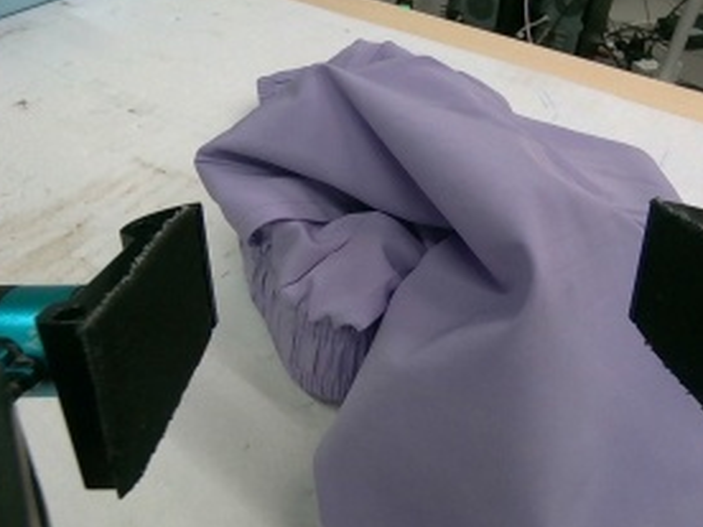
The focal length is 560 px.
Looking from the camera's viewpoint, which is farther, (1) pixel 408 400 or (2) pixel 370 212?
(2) pixel 370 212

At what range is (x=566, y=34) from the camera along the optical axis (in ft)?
5.161

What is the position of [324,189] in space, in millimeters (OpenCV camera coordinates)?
(-9, -27, 204)

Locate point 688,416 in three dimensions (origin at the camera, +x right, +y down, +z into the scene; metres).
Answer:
(0.097, 0.044, 0.153)

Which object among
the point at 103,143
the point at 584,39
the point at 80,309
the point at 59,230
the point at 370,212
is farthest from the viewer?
the point at 584,39

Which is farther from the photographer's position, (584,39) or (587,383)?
(584,39)

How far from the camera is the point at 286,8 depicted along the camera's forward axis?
0.487 metres

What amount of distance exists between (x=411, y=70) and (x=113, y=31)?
340 mm

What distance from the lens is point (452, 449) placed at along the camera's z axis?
140mm

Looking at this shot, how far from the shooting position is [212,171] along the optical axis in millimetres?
199

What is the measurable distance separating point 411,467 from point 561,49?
1723 millimetres

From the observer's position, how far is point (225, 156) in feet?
0.658

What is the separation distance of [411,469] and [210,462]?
8.5 cm

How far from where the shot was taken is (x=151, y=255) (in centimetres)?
8.5

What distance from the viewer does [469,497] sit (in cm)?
13.9

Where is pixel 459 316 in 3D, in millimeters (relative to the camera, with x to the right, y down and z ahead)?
(31, 15, 157)

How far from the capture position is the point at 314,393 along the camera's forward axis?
0.200 meters

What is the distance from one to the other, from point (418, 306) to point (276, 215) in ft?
0.192

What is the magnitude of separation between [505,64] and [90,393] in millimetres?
403

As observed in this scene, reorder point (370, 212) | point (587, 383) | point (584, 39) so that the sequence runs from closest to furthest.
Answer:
point (587, 383) < point (370, 212) < point (584, 39)

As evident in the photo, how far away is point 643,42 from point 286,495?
2.077 m

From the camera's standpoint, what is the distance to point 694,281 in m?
0.088

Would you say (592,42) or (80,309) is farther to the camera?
(592,42)
